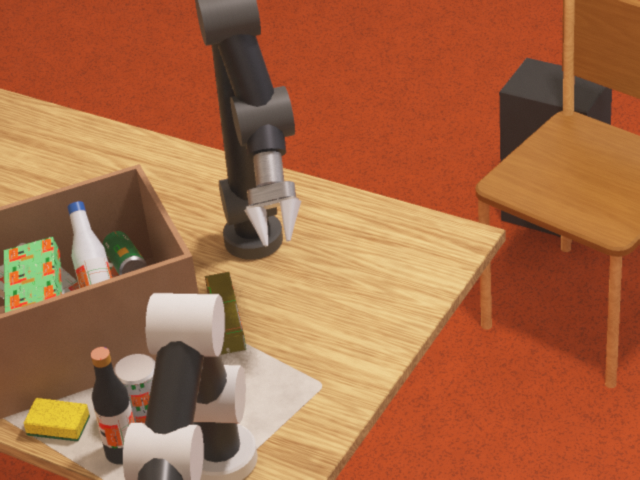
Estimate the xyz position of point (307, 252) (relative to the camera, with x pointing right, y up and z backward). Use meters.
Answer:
(-0.024, -0.024, -3.204)

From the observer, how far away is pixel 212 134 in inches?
202.63

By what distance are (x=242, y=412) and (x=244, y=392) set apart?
0.113 feet

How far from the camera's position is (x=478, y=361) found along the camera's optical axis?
428.1 cm

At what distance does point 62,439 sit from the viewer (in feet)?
9.406

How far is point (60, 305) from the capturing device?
282.6 cm

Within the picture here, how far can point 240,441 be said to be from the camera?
2.783 m

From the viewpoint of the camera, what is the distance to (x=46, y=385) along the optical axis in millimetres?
2918

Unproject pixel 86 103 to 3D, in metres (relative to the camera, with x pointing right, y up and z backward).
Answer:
(-0.749, 0.438, -5.335)

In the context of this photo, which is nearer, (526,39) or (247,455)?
(247,455)

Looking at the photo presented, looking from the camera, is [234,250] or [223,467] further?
[234,250]

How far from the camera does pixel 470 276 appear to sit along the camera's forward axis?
3.111 m

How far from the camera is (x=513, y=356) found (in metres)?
4.285

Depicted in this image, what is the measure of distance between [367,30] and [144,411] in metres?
2.893

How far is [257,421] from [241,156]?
49.8cm

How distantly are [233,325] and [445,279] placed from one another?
41.4cm

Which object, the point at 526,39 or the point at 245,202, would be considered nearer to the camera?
the point at 245,202
